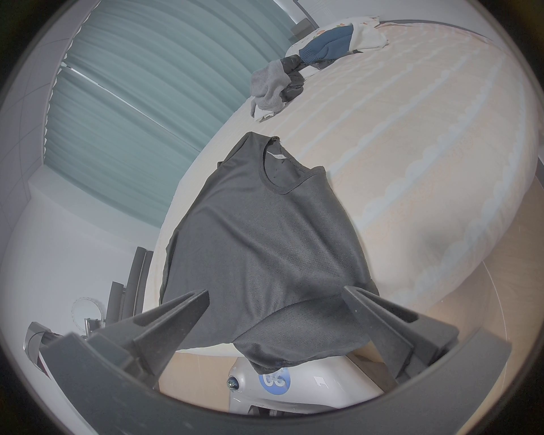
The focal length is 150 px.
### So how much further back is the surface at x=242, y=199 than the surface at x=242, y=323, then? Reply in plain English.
Depth difference is 0.125 meters.

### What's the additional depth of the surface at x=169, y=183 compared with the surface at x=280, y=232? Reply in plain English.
Around 1.529 meters deeper.

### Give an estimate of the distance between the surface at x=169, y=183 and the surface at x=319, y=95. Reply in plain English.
Straight line: 2.071 meters.

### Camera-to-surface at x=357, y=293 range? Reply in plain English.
0.073 meters or so.

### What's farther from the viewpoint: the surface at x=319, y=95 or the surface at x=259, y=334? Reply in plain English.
The surface at x=319, y=95, I'd say.

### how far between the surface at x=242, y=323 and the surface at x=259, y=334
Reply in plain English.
The distance is about 0.035 meters.

